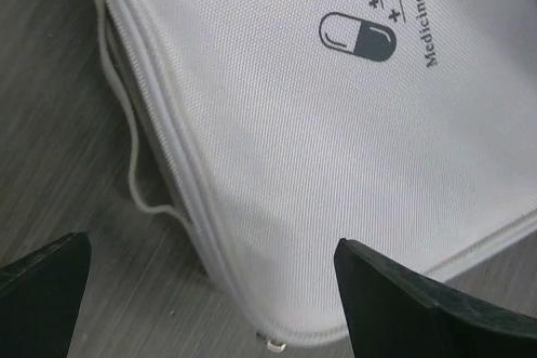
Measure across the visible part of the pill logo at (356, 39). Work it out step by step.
Actual size ≈ 1.8 cm
Endpoints: (352, 55), (362, 18)
Apparent size = √((362 − 352)² + (55 − 18)²) = 38 px
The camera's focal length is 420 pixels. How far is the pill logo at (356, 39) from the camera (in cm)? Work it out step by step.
Depth = focal length × actual size ÷ apparent size = 420 × 1.8 ÷ 38 = 19.9 cm
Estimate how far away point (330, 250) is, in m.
0.19
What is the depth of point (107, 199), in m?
0.26
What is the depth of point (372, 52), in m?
0.20
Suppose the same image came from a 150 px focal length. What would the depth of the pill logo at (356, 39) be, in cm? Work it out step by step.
Depth = focal length × actual size ÷ apparent size = 150 × 1.8 ÷ 38 = 7.1 cm
